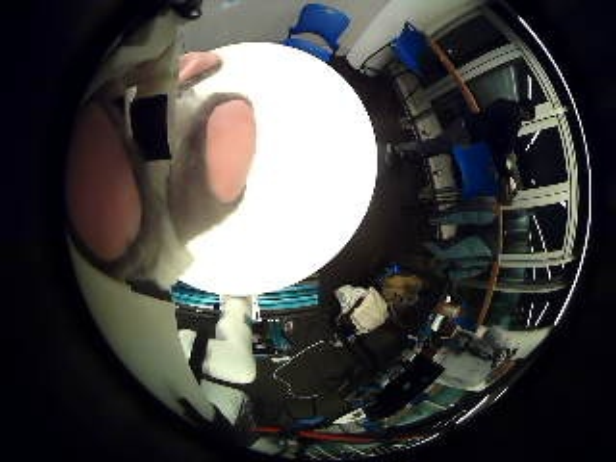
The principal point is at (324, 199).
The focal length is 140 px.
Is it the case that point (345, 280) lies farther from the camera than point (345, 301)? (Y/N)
Y.

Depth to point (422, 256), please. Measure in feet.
Around 5.8 ft.

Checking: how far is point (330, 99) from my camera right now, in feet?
Around 1.8 ft.

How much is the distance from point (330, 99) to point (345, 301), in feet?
Around 4.5 ft.

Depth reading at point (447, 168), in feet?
Around 6.4 ft.

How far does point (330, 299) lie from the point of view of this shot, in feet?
Around 3.9 ft.

